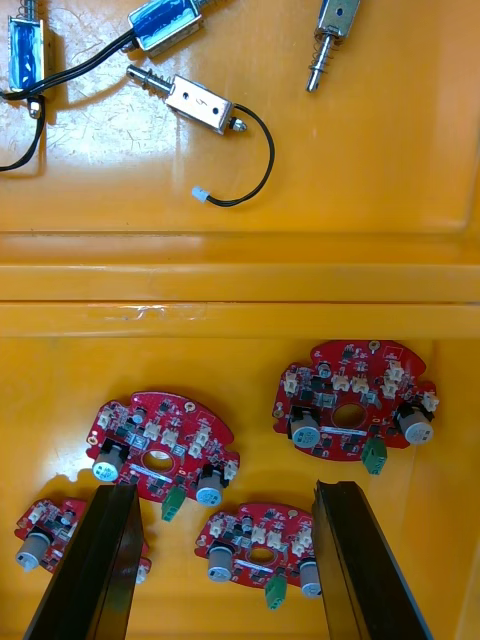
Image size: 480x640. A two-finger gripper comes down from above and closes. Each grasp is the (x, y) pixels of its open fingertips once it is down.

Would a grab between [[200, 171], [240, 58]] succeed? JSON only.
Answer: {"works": true}

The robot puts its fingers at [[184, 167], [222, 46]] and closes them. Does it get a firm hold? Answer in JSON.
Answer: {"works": true}

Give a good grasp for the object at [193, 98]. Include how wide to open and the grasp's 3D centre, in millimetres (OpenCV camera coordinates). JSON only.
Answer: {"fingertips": [[173, 138], [204, 62]], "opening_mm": 37, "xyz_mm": [-20, -100, 188]}

